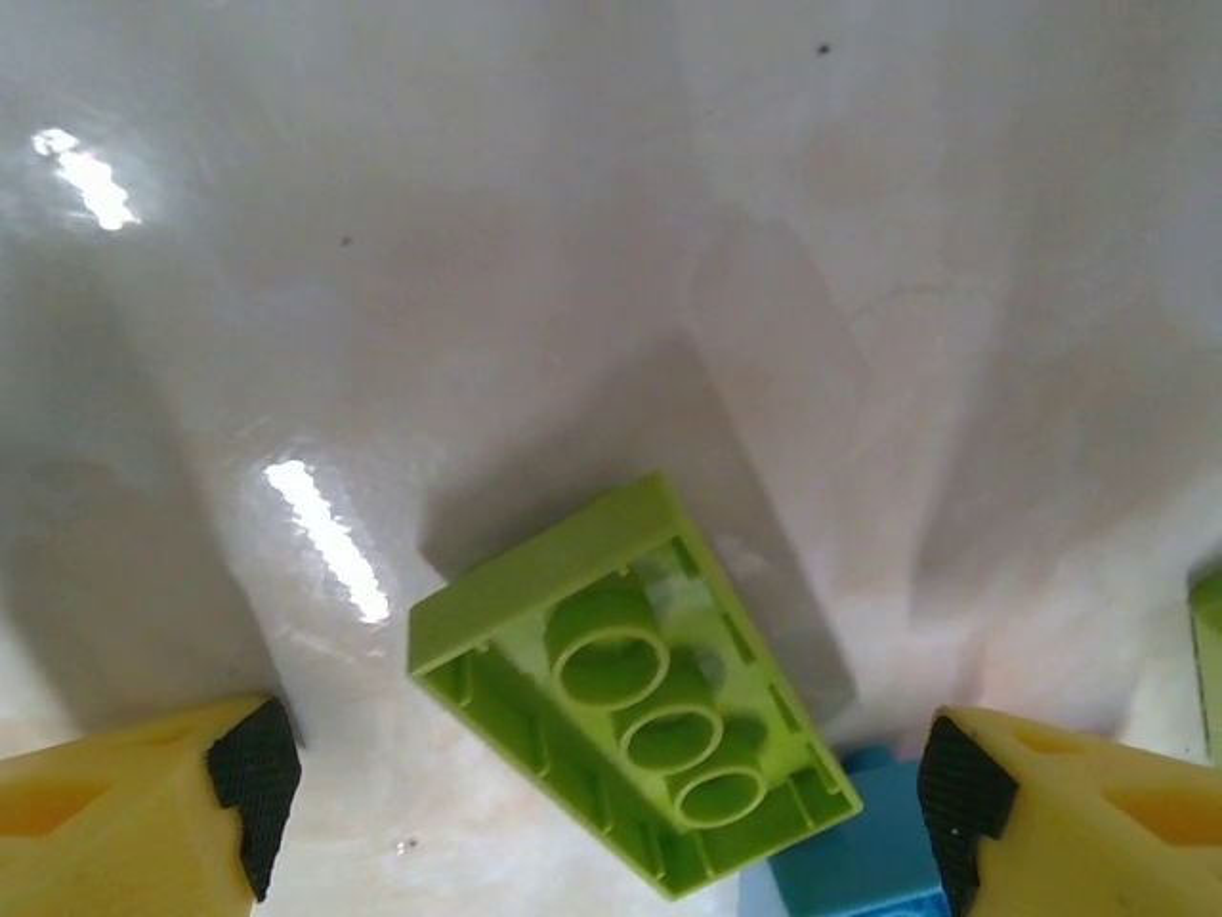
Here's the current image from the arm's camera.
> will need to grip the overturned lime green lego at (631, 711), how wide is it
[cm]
around 3.1 centimetres
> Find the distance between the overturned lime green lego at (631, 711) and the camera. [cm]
around 8.9 centimetres
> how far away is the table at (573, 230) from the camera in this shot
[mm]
around 68 millimetres
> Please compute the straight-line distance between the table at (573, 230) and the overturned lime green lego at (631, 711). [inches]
around 2.2 inches
